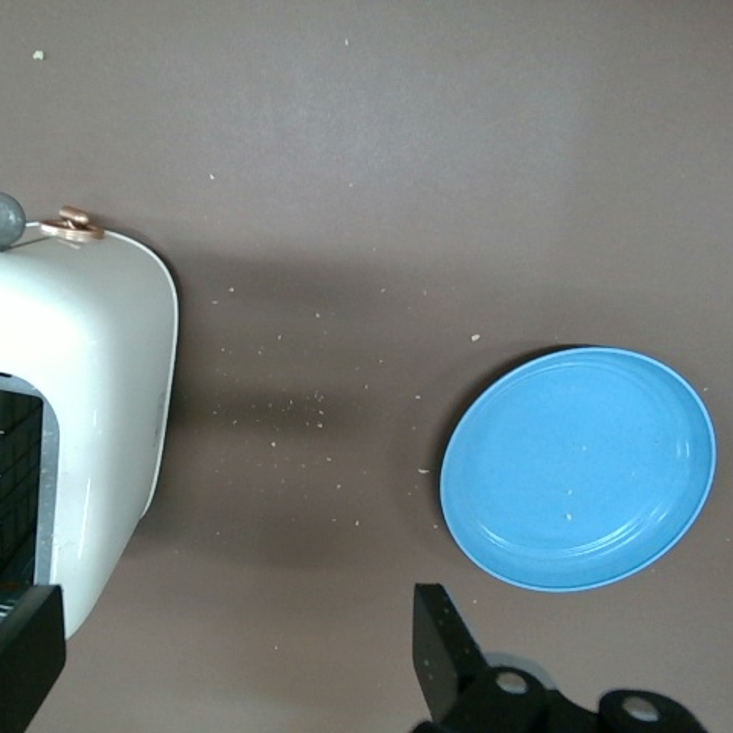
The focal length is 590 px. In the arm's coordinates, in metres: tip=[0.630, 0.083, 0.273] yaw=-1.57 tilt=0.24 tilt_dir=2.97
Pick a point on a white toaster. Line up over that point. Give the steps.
White toaster: at (16, 384)
Spot straight below the gripper: (279, 334)
Offset right in the image ≈ -0.117 m
Offset up in the image ≈ 0.020 m, ignoring height (the point only appears below the landing spot because of the viewpoint)
Image right, in the arm's axes = (cos(yaw), sin(yaw)) = (cos(-1.57), sin(-1.57)) = (0.001, -1.000)
Image up, in the arm's axes = (-sin(yaw), cos(yaw)) = (1.000, 0.001)
Move = offset right * image right + offset up * image up = -0.117 * (0.001, -1.000) + 0.020 * (1.000, 0.001) = (0.020, 0.117) m
Goal = tip + move = (0.630, 0.083) + (0.020, 0.117) = (0.650, 0.200) m
Distance to move = sqrt(0.020^2 + 0.117^2) = 0.119 m
Already lined up (within 0.02 m)? 0.119 >= 0.02, so no
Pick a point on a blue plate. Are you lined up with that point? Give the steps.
Blue plate: at (579, 466)
Spot straight below the gripper: (279, 334)
Offset right in the image ≈ 0.227 m
Offset up in the image ≈ -0.103 m
Image right, in the arm's axes = (cos(yaw), sin(yaw)) = (cos(-1.57), sin(-1.57)) = (0.001, -1.000)
Image up, in the arm's axes = (-sin(yaw), cos(yaw)) = (1.000, 0.001)
Move = offset right * image right + offset up * image up = 0.227 * (0.001, -1.000) + (-0.103) * (1.000, 0.001) = (-0.103, -0.227) m
Goal = tip + move = (0.630, 0.083) + (-0.103, -0.227) = (0.527, -0.144) m
Distance to move = sqrt((-0.103)^2 + (-0.227)^2) = 0.249 m
Lined up (within 0.02 m)? 0.249 >= 0.02, so no
